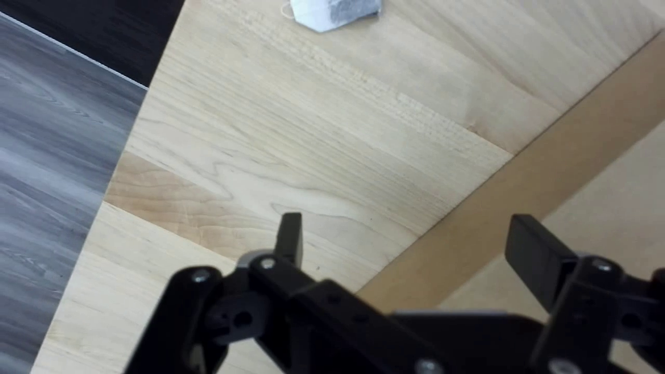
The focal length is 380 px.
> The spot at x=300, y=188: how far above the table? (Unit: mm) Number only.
0
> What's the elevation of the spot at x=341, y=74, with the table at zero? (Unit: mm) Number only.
0
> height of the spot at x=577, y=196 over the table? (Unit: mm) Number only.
85
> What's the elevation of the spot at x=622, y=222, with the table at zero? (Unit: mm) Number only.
85
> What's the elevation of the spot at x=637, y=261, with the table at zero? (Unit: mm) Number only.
85
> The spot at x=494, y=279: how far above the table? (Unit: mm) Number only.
85
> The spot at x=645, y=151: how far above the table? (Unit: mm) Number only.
85
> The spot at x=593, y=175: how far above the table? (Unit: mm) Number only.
82
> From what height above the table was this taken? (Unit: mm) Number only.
272
